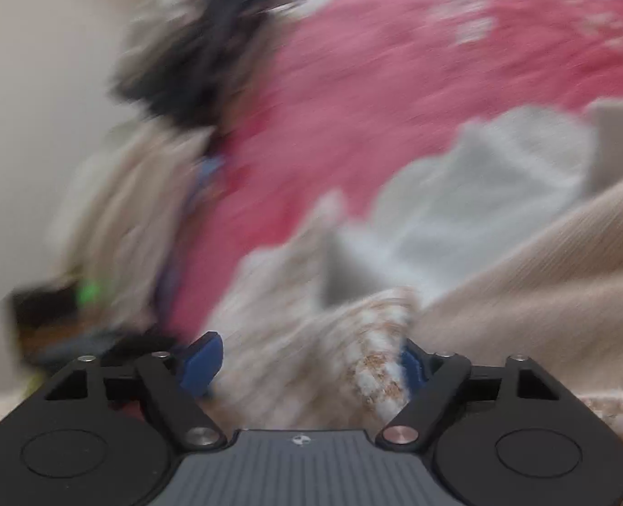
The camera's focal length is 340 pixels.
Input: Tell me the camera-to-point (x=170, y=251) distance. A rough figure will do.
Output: ~16 inches.
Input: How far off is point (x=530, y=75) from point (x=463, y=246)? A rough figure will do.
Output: ~6 inches.
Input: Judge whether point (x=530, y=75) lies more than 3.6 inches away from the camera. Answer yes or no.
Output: Yes.
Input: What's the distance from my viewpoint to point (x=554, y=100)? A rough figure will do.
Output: ~7 inches.
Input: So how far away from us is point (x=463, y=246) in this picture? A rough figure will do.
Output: ~7 inches.
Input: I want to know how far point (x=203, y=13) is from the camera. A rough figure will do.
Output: ~15 inches.
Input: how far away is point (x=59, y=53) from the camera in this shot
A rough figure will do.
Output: ~31 inches.
